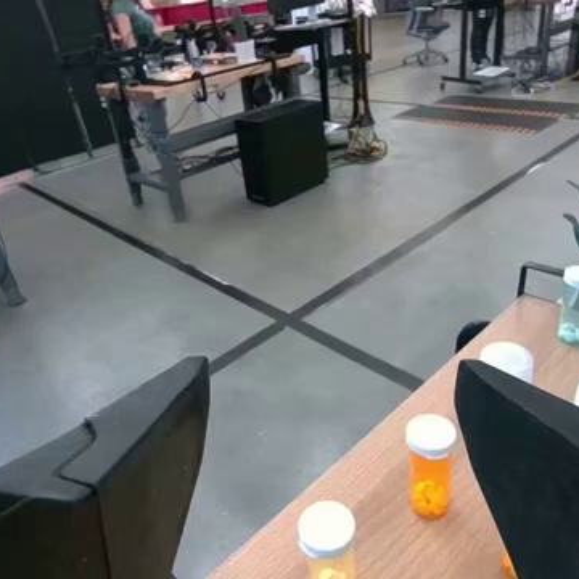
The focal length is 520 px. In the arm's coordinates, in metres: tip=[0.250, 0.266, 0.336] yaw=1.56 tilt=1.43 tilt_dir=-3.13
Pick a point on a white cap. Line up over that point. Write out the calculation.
White cap: at (327, 525)
Going straight down, the gripper lands: below the picture
Error right in the picture ≈ -0.013 m
Error up in the picture ≈ 0.074 m
Picture right, in the arm's axes = (cos(yaw), sin(yaw)) = (cos(1.56), sin(1.56)) = (0.011, 1.000)
Picture up, in the arm's axes = (-sin(yaw), cos(yaw)) = (-1.000, 0.011)
Move = error right × picture right + error up × picture up = -0.013 × (0.011, 1.000) + 0.074 × (-1.000, 0.011) = (-0.074, -0.012) m
Target = tip + move = (0.250, 0.266) + (-0.074, -0.012) = (0.176, 0.254) m
Length of the move = √((-0.074)² + (-0.012)²) = 0.075 m
Lined up before the move (within 0.02 m)? 0.075 ≥ 0.02, so no
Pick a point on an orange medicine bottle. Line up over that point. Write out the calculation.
Orange medicine bottle: at (430, 428)
Going straight down, the gripper lands: below the picture
Error right in the picture ≈ 0.046 m
Error up in the picture ≈ 0.128 m
Picture right, in the arm's axes = (cos(yaw), sin(yaw)) = (cos(1.56), sin(1.56)) = (0.011, 1.000)
Picture up, in the arm's axes = (-sin(yaw), cos(yaw)) = (-1.000, 0.011)
Move = error right × picture right + error up × picture up = 0.046 × (0.011, 1.000) + 0.128 × (-1.000, 0.011) = (-0.127, 0.047) m
Target = tip + move = (0.250, 0.266) + (-0.127, 0.047) = (0.123, 0.313) m
Length of the move = √((-0.127)² + 0.047²) = 0.135 m
Lined up before the move (within 0.02 m)? 0.135 ≥ 0.02, so no
